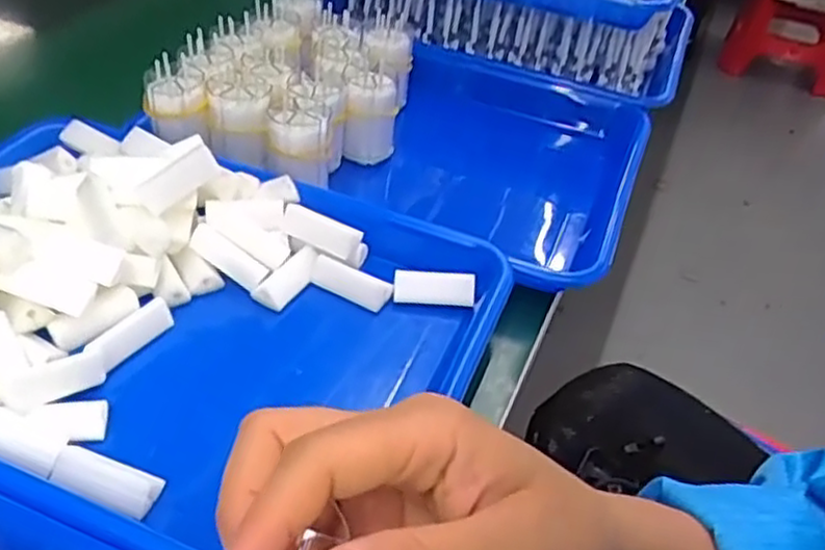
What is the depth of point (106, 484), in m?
0.315
